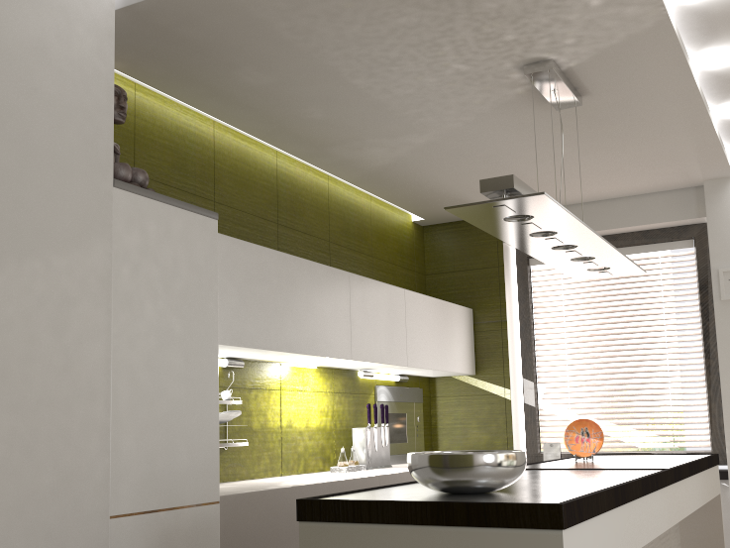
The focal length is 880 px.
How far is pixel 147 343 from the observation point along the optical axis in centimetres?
275

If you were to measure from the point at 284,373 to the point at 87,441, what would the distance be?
187cm

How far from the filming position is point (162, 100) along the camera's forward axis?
3.69 m

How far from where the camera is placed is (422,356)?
498 cm

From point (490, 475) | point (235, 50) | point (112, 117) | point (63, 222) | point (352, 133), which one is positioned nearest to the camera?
point (490, 475)

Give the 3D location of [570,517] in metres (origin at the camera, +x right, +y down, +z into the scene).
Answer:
(0.44, 0.53, 1.89)

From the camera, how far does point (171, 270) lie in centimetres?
290

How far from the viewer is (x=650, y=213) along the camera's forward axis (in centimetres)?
538

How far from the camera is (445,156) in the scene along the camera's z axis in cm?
451

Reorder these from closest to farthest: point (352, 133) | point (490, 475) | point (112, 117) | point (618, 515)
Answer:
point (490, 475)
point (618, 515)
point (112, 117)
point (352, 133)

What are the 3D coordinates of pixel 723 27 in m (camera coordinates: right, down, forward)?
(1.34, -0.92, 3.36)

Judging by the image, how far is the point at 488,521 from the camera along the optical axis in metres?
1.92

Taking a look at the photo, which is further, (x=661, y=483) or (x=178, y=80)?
(x=178, y=80)

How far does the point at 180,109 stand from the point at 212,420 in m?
1.47

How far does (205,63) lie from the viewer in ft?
10.8

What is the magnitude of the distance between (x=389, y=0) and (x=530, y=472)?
172cm

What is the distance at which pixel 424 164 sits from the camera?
15.2ft

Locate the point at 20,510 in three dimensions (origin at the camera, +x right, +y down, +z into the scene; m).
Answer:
(-0.90, 0.61, 2.24)

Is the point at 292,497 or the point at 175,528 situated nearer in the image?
the point at 175,528

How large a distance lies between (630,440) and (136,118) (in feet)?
11.7

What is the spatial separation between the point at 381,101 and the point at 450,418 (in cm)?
268

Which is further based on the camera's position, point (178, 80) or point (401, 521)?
point (178, 80)

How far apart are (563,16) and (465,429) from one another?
328 centimetres
